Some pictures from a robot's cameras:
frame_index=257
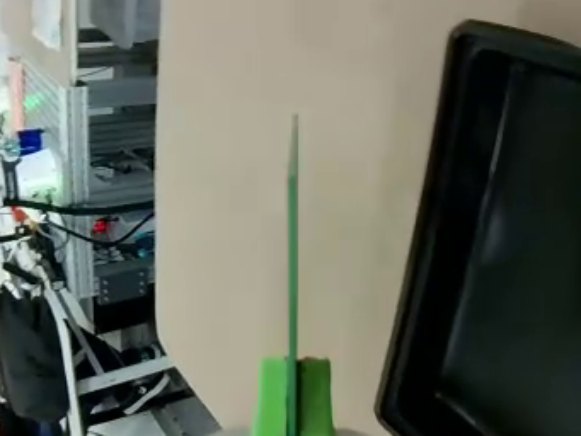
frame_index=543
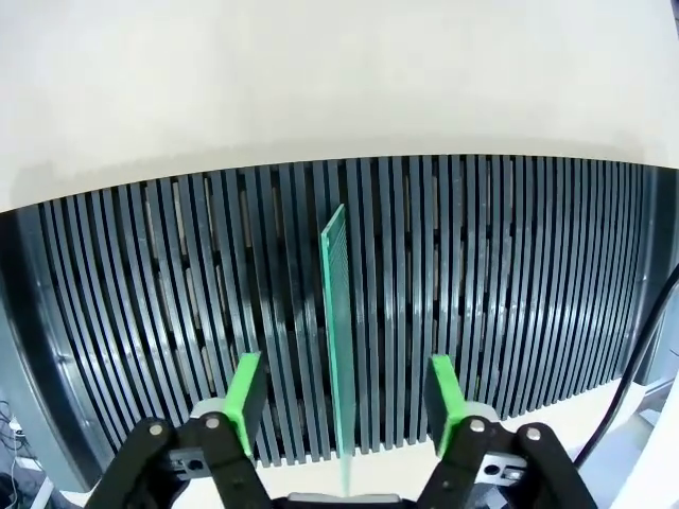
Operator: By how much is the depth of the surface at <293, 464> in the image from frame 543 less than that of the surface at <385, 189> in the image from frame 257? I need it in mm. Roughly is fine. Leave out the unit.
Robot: 86
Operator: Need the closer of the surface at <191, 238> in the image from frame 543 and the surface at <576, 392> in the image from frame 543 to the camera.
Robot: surface at <191, 238> in the image from frame 543
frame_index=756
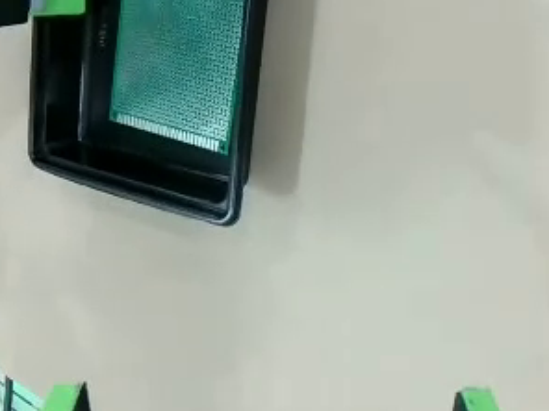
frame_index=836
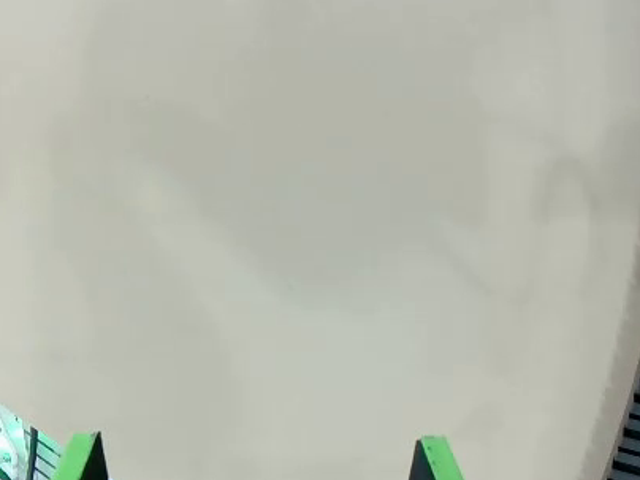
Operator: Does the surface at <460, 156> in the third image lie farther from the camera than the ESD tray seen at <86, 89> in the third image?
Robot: Nope.
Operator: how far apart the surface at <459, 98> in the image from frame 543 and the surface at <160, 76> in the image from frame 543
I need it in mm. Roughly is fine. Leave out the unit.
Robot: 166
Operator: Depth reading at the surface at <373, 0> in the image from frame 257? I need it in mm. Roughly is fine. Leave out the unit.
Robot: 285
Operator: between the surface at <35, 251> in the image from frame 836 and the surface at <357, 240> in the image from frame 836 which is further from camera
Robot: surface at <35, 251> in the image from frame 836
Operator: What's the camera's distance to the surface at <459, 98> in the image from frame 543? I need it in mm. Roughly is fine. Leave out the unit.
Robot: 196
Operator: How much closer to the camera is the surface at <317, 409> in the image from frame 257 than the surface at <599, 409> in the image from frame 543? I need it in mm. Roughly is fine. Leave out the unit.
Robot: 163
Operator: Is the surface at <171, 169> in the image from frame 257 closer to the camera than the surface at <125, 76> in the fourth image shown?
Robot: Nope.
